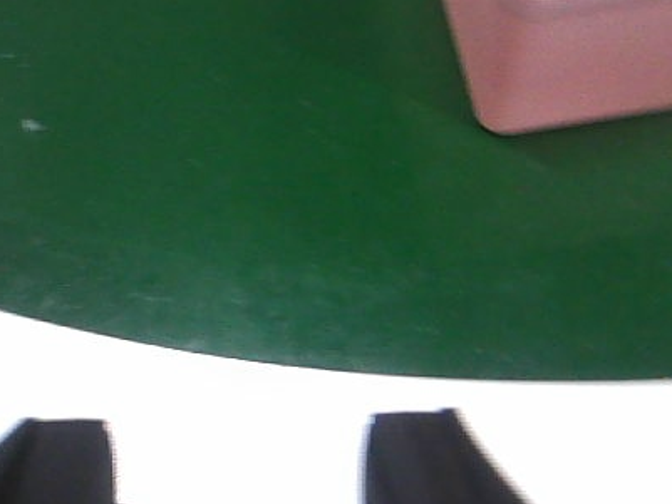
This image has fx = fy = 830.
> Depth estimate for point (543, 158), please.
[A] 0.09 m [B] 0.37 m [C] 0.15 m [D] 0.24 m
[B]
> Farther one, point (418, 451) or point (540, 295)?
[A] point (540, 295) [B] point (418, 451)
[A]
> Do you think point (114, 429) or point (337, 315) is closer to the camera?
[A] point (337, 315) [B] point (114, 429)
[B]
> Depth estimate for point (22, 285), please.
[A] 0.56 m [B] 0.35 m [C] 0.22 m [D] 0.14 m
[B]
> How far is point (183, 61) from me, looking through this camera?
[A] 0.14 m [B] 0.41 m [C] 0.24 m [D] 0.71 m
[B]
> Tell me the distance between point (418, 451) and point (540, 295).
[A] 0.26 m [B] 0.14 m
[A]
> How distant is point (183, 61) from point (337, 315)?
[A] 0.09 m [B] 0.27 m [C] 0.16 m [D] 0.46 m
[C]
